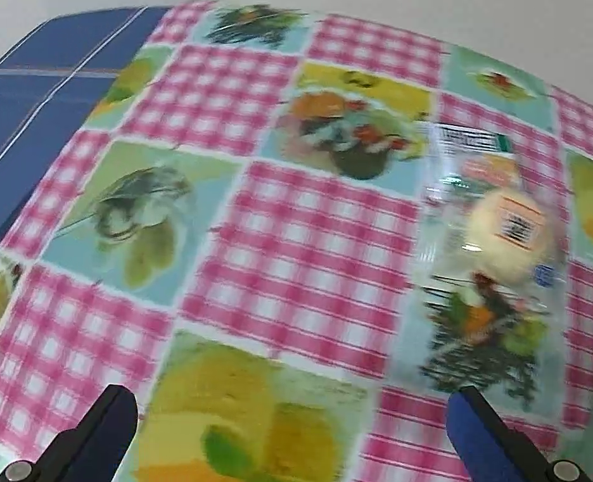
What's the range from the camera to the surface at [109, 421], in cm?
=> roughly 8.4 cm
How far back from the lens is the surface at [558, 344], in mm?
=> roughly 209 mm
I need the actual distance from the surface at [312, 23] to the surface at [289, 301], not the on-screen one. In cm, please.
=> roughly 28.7 cm
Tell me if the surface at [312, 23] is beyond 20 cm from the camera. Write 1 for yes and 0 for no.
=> 1
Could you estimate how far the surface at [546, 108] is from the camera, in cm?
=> roughly 31.1 cm
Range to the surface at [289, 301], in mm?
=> roughly 224 mm
